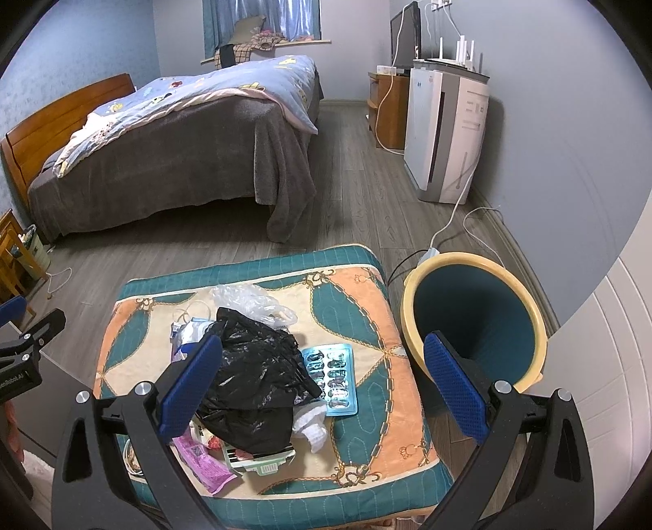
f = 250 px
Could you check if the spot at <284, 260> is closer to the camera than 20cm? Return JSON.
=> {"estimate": false}
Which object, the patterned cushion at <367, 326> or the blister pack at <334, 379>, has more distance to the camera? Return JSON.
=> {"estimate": "patterned cushion"}
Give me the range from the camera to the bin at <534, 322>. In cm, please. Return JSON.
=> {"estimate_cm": 29.4}
